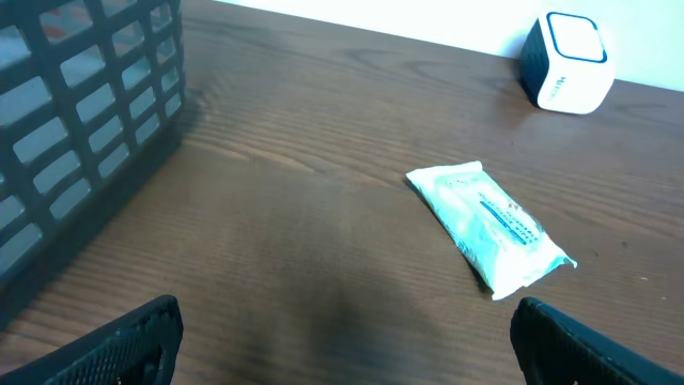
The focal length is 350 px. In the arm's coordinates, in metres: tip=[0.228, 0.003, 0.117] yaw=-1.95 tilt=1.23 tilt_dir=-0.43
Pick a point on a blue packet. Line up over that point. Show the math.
Blue packet: pixel (507, 246)
Spot straight below the gripper: below the image
Gap right in the image ~ 0.133 m
Gap up in the image ~ 0.104 m
Image right, in the arm's axes = (cos(yaw), sin(yaw)) = (cos(-1.95), sin(-1.95)) = (-0.370, -0.929)
Image up, in the arm's axes = (-sin(yaw), cos(yaw)) = (0.929, -0.370)
Move = gap right * image right + gap up * image up = 0.133 * (-0.370, -0.929) + 0.104 * (0.929, -0.370) = (0.047, -0.162) m
New position = tip + move = (0.228, 0.003) + (0.047, -0.162) = (0.275, -0.159) m
Length of the move = sqrt(0.047**2 + (-0.162)**2) = 0.169 m
Lined up before the move (within 0.02 m)? 0.169 >= 0.02, so no
